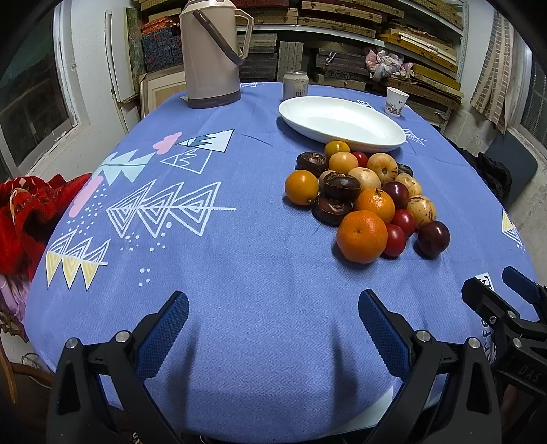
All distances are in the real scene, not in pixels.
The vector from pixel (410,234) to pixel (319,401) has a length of 7 in.
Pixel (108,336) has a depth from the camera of 5 in.
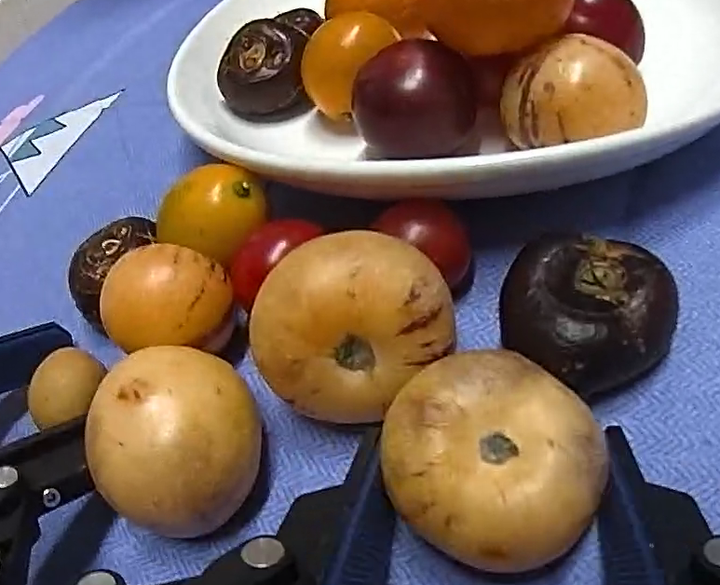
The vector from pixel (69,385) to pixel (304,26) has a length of 7 in.
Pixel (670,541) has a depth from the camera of 3 in.
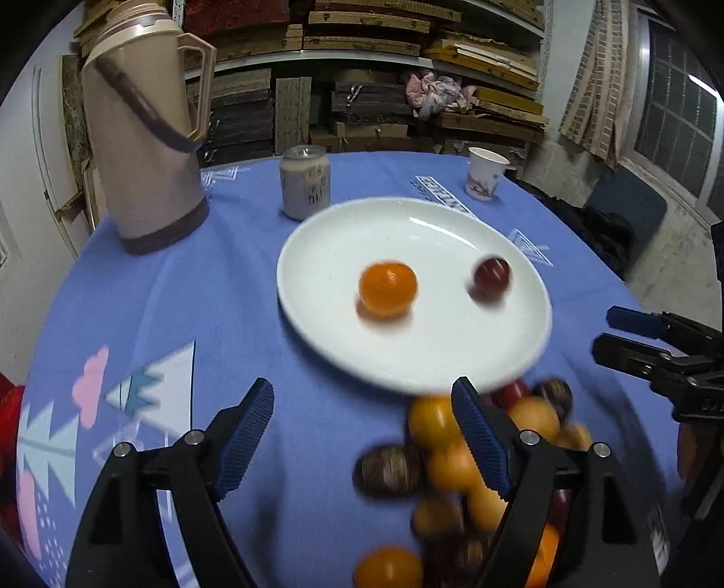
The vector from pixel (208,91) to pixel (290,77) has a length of 40 in.
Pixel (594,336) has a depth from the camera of 9 in.
